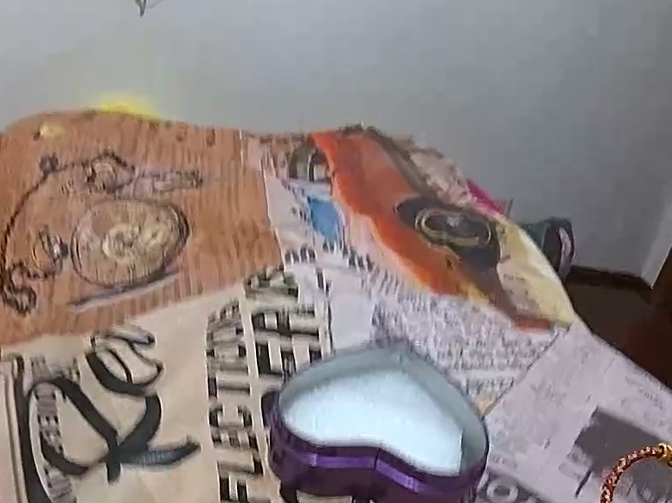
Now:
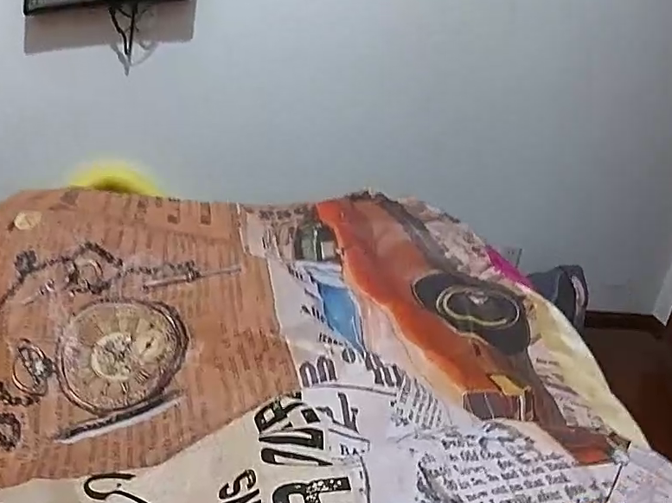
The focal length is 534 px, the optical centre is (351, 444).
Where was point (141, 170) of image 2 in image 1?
[149, 103]
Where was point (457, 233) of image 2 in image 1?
[440, 166]
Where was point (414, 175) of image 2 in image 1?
[411, 122]
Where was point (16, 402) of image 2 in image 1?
[34, 276]
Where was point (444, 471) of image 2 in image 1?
[396, 316]
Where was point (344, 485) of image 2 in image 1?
[310, 313]
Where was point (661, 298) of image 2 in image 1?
[649, 261]
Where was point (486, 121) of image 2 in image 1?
[484, 76]
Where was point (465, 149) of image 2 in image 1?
[462, 101]
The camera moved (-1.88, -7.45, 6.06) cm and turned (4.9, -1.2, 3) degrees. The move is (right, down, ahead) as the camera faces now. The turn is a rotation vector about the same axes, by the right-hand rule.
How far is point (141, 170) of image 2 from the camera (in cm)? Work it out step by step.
Same point in image 1: (149, 103)
Lens distortion: too large to triangulate
Estimated depth ~ 112.5 cm
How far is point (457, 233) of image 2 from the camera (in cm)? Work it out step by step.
Same point in image 1: (440, 166)
Lens distortion: too large to triangulate
Estimated depth ~ 70.6 cm
